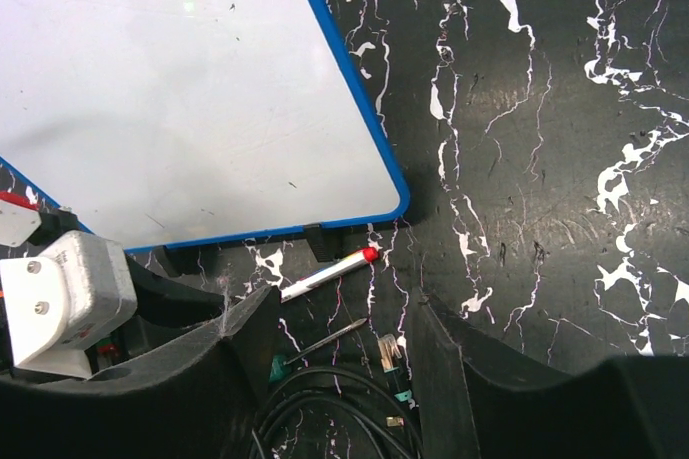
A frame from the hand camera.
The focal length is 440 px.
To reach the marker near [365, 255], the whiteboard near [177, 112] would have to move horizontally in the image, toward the right.
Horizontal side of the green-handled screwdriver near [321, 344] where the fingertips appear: right
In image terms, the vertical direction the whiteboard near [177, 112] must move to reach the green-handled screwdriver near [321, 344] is down.
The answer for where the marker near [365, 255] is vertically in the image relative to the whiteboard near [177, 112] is down.
